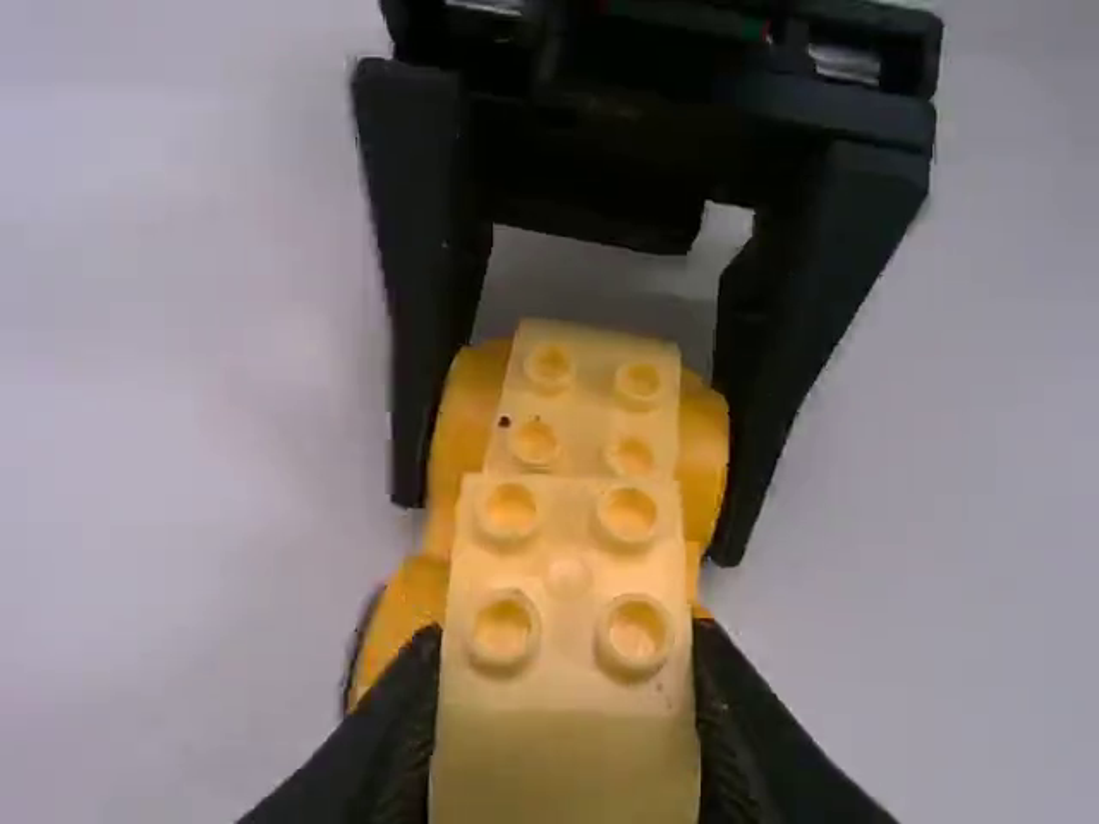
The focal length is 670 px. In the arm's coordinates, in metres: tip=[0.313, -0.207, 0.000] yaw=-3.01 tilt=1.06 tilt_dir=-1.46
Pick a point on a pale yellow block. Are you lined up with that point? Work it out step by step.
Pale yellow block: pixel (569, 757)
Going straight down, the gripper lands at: (567, 661)
Offset right in the picture ~ -0.001 m
Offset up in the picture ~ -0.014 m
Picture right, in the arm's axes = (cos(yaw), sin(yaw)) = (cos(-3.01), sin(-3.01)) = (-0.991, -0.131)
Picture up, in the arm's axes = (-sin(yaw), cos(yaw)) = (0.131, -0.991)
Move = offset right * picture right + offset up * picture up = -0.001 * (-0.991, -0.131) + (-0.014) * (0.131, -0.991) = (-0.001, 0.014) m
Target = tip + move = (0.313, -0.207) + (-0.001, 0.014) = (0.312, -0.193) m
Distance to move = sqrt((-0.001)**2 + 0.014**2) = 0.014 m
Lined up (within 0.02 m)? 0.014 < 0.02, so yes
